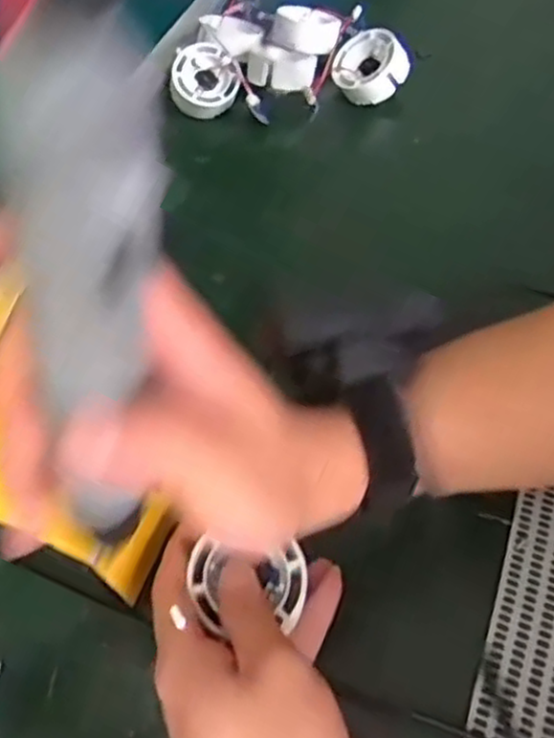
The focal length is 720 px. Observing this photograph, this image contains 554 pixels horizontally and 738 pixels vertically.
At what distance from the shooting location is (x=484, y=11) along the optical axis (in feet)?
2.010

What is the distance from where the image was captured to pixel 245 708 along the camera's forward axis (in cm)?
28.2

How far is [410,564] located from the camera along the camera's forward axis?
14.59 inches

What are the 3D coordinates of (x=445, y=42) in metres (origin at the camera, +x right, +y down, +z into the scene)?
(0.144, -0.280, 0.596)

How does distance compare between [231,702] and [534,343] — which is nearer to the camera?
[231,702]

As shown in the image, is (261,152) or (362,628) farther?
(261,152)

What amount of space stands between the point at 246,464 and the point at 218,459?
10mm

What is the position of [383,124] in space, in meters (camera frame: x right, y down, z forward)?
(0.084, -0.195, 0.558)

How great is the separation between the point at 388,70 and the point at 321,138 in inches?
2.80

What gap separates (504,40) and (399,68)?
4.97 inches

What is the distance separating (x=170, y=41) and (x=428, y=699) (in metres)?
0.535

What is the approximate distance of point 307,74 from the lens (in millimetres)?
567

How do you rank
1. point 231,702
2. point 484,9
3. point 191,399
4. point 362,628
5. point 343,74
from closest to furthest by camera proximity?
point 191,399 → point 231,702 → point 362,628 → point 343,74 → point 484,9

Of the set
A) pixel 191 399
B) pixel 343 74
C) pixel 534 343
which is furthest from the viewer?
pixel 343 74

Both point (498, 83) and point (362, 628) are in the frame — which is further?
point (498, 83)

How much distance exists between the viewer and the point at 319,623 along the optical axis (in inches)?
13.86

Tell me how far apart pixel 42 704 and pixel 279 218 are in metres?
0.353

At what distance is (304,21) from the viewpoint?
0.565m

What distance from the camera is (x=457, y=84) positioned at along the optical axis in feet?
1.893

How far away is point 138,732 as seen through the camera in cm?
34.9

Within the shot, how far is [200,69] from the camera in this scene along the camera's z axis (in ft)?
1.820

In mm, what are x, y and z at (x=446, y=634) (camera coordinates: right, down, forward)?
(76, 118, 359)

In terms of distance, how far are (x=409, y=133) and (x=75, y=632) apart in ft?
1.375
